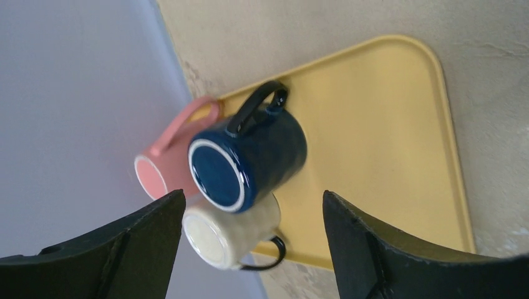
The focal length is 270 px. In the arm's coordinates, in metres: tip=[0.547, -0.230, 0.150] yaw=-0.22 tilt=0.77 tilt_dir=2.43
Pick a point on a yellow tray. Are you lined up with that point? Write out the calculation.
Yellow tray: pixel (368, 103)
Spot straight below the gripper: (353, 127)
Offset right in the image ≈ 0.009 m
Offset up in the image ≈ 0.025 m
Image right, in the arm's axes = (cos(yaw), sin(yaw)) = (cos(-0.22), sin(-0.22)) = (0.976, -0.218)
Image up, in the arm's axes = (-sin(yaw), cos(yaw)) = (0.218, 0.976)
Move = offset right · image right + offset up · image up = 0.009 · (0.976, -0.218) + 0.025 · (0.218, 0.976) = (0.014, 0.022) m
New position = tip + move = (0.547, -0.230) + (0.014, 0.022) = (0.561, -0.208) m
Length of the move = √(0.014² + 0.022²) = 0.026 m
Lined up (within 0.02 m)? 0.026 ≥ 0.02, so no
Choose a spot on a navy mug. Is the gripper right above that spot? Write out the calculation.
Navy mug: pixel (247, 152)
Spot straight below the gripper: (353, 127)
Offset right in the image ≈ -0.054 m
Offset up in the image ≈ -0.013 m
Image right, in the arm's axes = (cos(yaw), sin(yaw)) = (cos(-0.22), sin(-0.22)) = (0.976, -0.218)
Image up, in the arm's axes = (-sin(yaw), cos(yaw)) = (0.218, 0.976)
Move = offset right · image right + offset up · image up = -0.054 · (0.976, -0.218) + (-0.013) · (0.218, 0.976) = (-0.056, -0.001) m
New position = tip + move = (0.547, -0.230) + (-0.056, -0.001) = (0.491, -0.231) m
Length of the move = √((-0.056)² + (-0.001)²) = 0.056 m
Lined up (within 0.02 m)? 0.056 ≥ 0.02, so no
